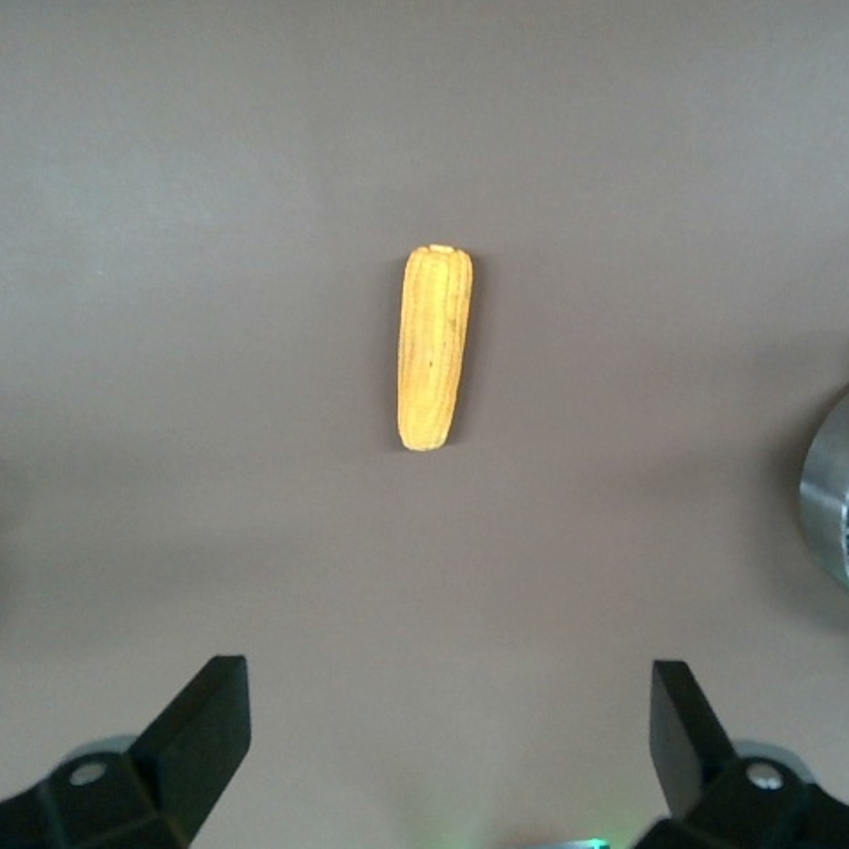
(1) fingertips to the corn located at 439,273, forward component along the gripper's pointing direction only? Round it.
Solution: 34 cm
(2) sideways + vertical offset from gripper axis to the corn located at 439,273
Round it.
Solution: Left by 3 cm, up by 13 cm
